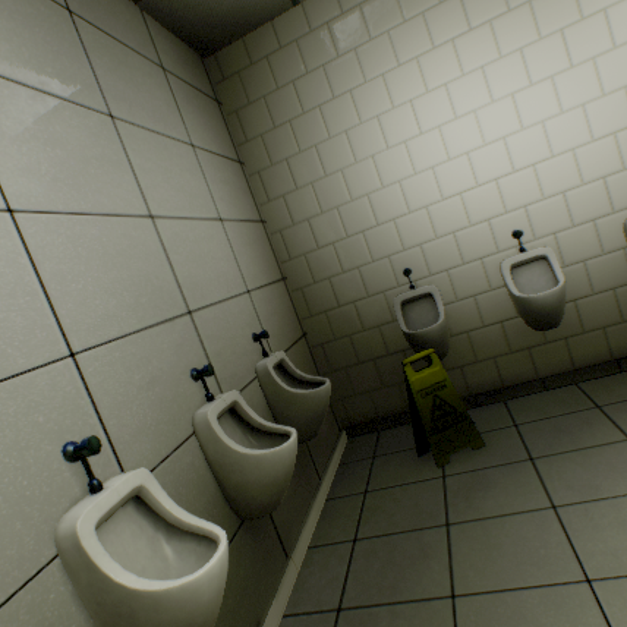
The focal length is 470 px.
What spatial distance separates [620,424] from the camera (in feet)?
9.13

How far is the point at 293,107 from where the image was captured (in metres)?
3.69

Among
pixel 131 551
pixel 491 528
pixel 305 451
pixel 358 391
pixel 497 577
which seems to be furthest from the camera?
pixel 358 391

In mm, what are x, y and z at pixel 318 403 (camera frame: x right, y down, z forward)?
(25, 540, 2750)

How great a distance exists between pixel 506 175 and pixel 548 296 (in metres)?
0.92

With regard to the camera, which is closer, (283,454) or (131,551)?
(131,551)

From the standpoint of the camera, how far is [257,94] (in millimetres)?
3734

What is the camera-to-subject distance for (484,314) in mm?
3623

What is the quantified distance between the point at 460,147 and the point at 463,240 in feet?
2.16

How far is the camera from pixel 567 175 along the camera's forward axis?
3362 mm

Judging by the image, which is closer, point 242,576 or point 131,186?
point 242,576

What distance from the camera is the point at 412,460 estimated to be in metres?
3.20

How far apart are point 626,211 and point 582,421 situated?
1.46 meters

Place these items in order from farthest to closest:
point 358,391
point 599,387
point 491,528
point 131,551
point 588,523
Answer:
point 358,391, point 599,387, point 491,528, point 588,523, point 131,551

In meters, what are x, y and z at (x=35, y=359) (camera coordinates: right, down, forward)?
(-0.82, 0.14, 1.34)

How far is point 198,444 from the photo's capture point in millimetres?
1966

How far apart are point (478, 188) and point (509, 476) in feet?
6.58

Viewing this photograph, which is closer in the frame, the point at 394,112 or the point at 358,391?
the point at 394,112

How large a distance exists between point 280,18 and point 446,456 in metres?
3.35

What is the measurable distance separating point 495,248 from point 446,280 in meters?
0.41

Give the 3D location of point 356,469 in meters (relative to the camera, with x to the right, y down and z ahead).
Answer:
(0.31, 1.14, 3.36)

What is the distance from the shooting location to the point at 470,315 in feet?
12.0

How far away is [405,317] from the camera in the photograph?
146 inches
